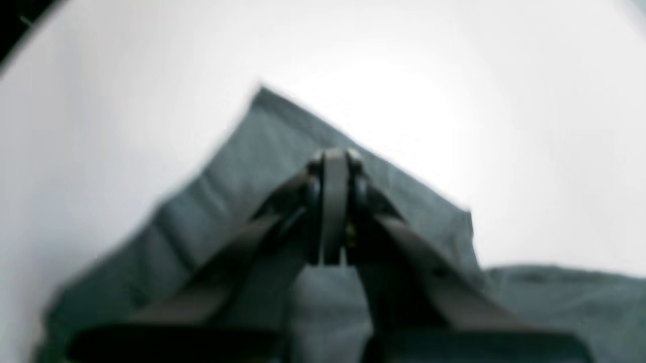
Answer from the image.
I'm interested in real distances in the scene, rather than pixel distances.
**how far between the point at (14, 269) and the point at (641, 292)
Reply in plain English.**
It comes to 40 cm.

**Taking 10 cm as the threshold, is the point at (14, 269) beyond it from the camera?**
Yes

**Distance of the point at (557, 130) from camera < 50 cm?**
Yes

